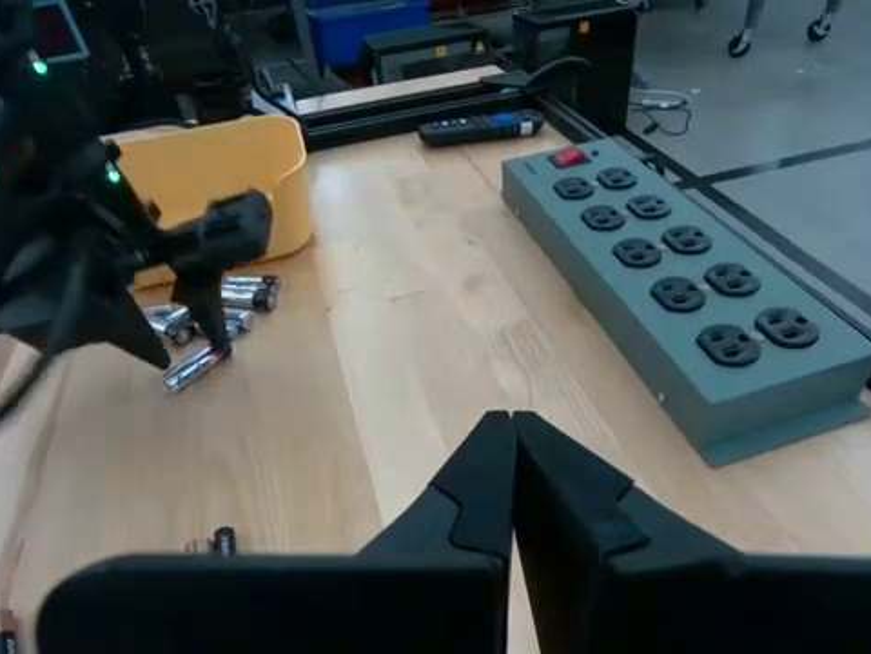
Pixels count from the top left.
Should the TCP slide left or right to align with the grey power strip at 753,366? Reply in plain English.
Right, that's it.
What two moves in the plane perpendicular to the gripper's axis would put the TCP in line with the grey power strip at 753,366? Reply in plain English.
The gripper should go 5.9 inches right and 2.9 inches down.
